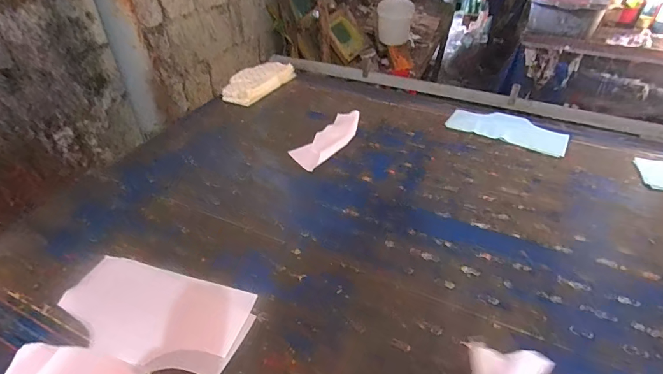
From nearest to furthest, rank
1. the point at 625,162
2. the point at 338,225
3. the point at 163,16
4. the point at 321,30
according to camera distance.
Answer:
the point at 338,225, the point at 625,162, the point at 163,16, the point at 321,30

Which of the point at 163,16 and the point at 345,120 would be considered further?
the point at 163,16

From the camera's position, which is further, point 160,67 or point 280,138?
point 160,67

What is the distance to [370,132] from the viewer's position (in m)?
1.148

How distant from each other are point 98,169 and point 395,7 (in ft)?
5.837

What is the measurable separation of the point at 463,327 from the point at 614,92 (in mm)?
1652

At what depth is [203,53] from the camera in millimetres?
1983

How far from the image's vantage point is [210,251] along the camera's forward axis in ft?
2.583

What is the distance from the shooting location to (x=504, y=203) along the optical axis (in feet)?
2.936

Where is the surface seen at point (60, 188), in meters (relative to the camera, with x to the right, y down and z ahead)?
(-1.054, 0.005, 1.511)

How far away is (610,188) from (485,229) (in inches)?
14.35

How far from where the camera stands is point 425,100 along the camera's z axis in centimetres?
131.8

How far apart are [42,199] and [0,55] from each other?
518mm

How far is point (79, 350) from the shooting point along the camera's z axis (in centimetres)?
29.6

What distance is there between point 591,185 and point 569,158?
0.122 m

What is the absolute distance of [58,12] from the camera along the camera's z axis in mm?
1350

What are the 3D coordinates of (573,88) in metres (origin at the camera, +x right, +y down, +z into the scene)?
(1.116, -0.453, 1.811)

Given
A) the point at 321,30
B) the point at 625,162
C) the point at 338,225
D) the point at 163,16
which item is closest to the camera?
the point at 338,225

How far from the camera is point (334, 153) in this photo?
1.052 meters

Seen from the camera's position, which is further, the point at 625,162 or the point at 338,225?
the point at 625,162

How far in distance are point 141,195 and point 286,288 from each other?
456 millimetres

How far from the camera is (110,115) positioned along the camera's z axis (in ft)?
5.230

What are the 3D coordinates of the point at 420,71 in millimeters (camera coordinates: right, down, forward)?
(493, -638, 2165)
